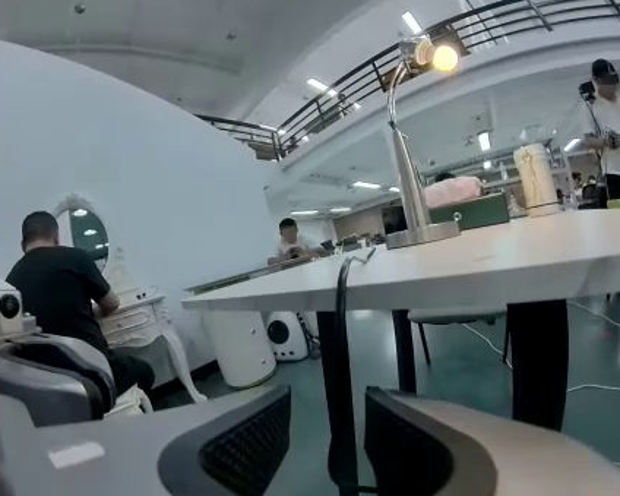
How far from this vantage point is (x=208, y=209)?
1.910m

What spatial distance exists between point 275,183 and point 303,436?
15.230 feet

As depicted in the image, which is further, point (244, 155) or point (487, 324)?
point (244, 155)

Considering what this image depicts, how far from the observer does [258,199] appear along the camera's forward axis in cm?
232.3

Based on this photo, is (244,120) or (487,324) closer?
(487,324)

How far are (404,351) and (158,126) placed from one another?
2401 mm

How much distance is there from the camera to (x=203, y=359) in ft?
5.247

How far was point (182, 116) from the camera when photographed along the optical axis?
6.015 feet

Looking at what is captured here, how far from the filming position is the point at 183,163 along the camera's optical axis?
180.7 centimetres

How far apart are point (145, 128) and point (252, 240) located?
141.1 cm

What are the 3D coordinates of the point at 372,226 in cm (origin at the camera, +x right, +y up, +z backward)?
(212.8, 78.9, -749.1)

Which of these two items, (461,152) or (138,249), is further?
(461,152)

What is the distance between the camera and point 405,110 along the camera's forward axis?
270.0 centimetres

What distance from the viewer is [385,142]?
3604 mm

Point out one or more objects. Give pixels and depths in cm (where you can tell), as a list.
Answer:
- silver desk lamp (411,190): 40.3 cm
- white table (566,256)

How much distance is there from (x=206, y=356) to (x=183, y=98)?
6.567 metres

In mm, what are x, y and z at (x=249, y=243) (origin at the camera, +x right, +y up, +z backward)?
(-592, 49, -2148)

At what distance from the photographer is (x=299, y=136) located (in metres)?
4.864
